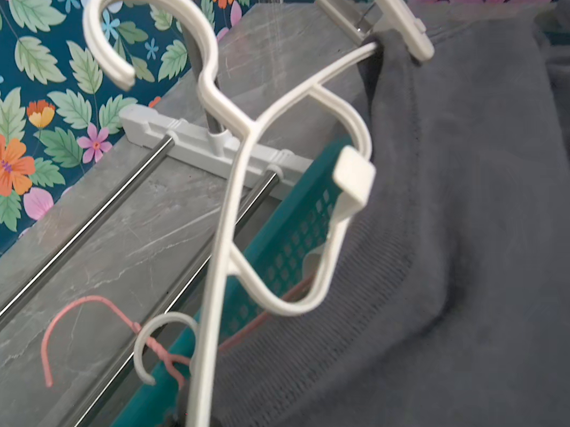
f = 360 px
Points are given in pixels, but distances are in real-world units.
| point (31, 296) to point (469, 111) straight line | 43.0 centimetres |
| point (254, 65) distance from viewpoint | 62.1 centimetres |
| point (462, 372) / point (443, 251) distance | 3.8 centimetres |
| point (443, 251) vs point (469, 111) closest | point (443, 251) |
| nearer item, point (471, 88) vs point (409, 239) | point (409, 239) |
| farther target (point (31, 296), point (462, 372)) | point (31, 296) |
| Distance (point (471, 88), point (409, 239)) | 10.9 centimetres |
